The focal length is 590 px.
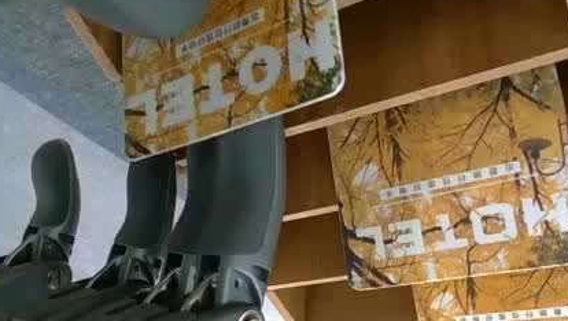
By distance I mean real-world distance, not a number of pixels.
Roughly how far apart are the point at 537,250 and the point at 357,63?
5.3 centimetres

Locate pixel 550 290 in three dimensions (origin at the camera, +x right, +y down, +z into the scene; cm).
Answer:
(6.6, 3.2, 15.3)

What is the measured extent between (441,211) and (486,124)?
0.020m

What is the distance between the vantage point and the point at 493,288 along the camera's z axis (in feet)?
0.521

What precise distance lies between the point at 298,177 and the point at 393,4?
0.047 meters

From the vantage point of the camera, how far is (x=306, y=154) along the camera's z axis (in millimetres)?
157

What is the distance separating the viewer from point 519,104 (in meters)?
0.128

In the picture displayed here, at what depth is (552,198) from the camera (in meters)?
0.121

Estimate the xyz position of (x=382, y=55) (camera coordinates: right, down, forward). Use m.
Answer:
(0.020, -0.022, 0.130)

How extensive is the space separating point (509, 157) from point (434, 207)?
0.018 m

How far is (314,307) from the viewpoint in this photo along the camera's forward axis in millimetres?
188

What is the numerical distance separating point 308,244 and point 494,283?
5.0cm

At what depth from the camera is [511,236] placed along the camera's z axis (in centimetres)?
12.4

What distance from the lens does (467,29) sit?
123mm

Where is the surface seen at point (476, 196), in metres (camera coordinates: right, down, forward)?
(0.040, 0.008, 0.128)

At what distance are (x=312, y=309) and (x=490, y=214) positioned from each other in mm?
78

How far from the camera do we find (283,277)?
168mm

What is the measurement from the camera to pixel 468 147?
131mm
